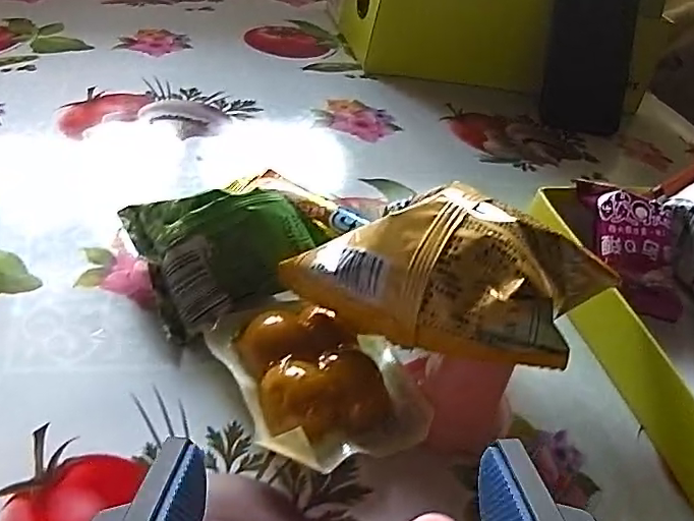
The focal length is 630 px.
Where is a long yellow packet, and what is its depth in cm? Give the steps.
Location: (456, 275)
Edges: (413, 345), (488, 198)
Size in pixels = √((488 − 413)² + (345 − 198)²) = 165 px
Real size ≈ 5.3 cm
Distance from the camera = focal length × real size ÷ size in pixels = 630 × 5.3 ÷ 165 = 20.2 cm
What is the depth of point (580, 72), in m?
0.43
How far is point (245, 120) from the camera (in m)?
0.36
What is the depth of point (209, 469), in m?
0.19
